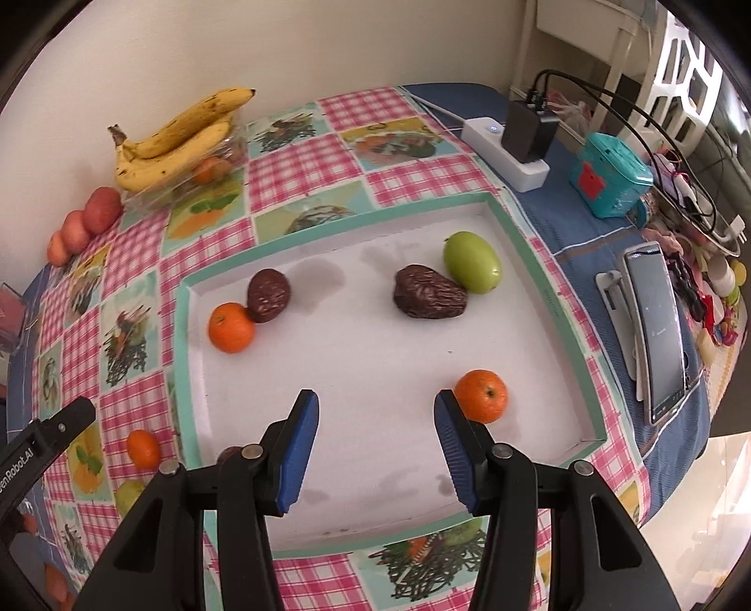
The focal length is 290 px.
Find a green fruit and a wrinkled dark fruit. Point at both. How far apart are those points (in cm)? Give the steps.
Green fruit: pixel (473, 263), depth: about 18.9 cm
Wrinkled dark fruit: pixel (423, 293), depth: about 18.5 cm
Gap across the image: about 4.3 cm
Depth gap = 18.9 - 18.5 = 0.4 cm
Total distance = sqrt(gap across the image^2 + depth gap^2) = sqrt(4.3^2 + 0.4^2) = 4.3 cm
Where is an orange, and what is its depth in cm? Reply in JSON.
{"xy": [230, 327], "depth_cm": 18.5}
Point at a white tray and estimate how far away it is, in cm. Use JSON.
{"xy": [376, 484], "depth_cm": 17.0}
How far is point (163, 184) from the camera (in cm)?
23.9
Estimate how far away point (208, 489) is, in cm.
6.0
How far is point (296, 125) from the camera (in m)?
0.327
